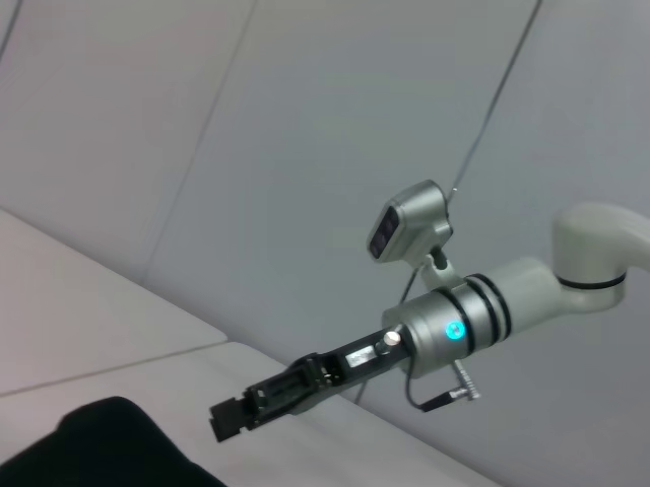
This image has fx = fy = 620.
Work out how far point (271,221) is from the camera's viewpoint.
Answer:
It's roughly 0.915 m from the lens.
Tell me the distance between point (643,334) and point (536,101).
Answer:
They're about 0.323 m apart.
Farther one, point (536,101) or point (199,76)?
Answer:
Point (199,76) is the farther one.
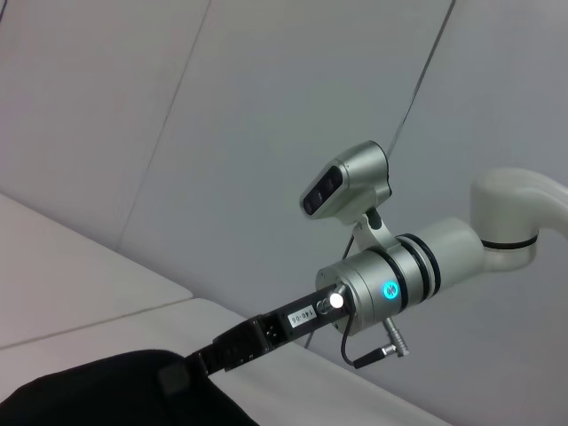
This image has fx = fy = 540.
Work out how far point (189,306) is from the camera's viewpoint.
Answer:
It's roughly 0.837 m from the lens.
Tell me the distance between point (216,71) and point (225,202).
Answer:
They're about 0.225 m apart.
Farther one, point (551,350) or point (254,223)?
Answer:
Point (254,223) is the farther one.
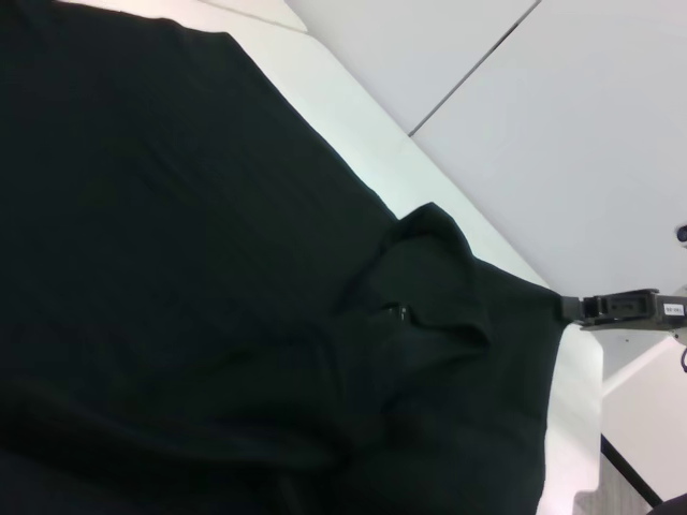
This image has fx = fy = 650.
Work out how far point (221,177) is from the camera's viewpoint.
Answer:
It's roughly 0.440 m from the lens.
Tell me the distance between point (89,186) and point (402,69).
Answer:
They're about 0.666 m apart.
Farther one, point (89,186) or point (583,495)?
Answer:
Point (583,495) is the farther one.
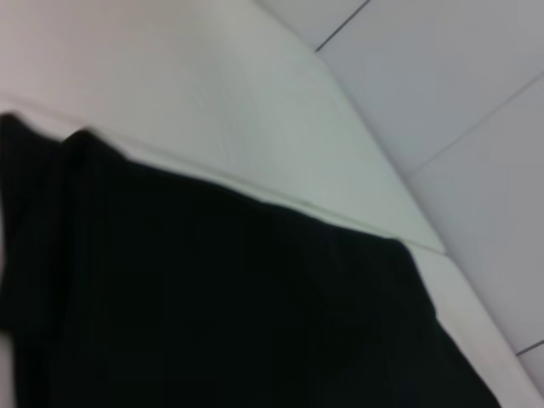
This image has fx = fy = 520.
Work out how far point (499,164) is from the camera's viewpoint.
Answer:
It's roughly 0.951 m from the lens.
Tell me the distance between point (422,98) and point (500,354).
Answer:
They're about 0.518 m apart.
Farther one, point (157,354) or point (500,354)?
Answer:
Point (500,354) is the farther one.
